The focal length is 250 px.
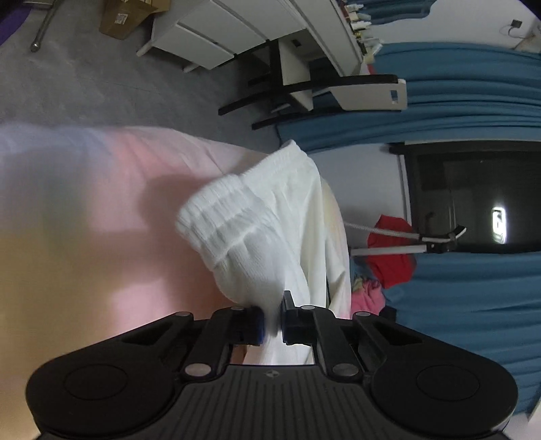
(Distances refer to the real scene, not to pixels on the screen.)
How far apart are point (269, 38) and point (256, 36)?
0.179 ft

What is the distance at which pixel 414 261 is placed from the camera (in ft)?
4.307

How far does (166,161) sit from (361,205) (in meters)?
1.679

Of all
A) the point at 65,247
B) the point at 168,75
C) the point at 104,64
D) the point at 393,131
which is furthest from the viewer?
the point at 393,131

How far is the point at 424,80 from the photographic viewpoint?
1299 millimetres

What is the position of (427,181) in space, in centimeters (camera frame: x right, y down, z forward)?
(112.2, -35.6, 154.3)

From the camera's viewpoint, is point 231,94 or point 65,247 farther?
point 231,94

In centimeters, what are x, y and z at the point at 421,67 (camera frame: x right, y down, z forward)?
(104.9, -115.1, 125.8)

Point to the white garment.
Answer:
(271,230)

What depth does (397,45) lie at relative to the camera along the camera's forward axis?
1.273 meters

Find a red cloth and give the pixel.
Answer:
(389,257)

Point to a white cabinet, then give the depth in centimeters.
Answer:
(216, 34), 76.3 centimeters

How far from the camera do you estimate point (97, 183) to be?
17.0 cm

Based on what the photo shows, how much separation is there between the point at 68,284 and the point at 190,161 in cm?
19.2

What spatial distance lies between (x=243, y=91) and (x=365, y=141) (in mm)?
889

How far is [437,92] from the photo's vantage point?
4.185 ft

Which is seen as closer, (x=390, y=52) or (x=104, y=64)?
(x=104, y=64)

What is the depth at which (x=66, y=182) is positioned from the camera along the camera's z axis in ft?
0.478

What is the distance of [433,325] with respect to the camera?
4.976ft

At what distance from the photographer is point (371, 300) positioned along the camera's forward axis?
4.889 ft
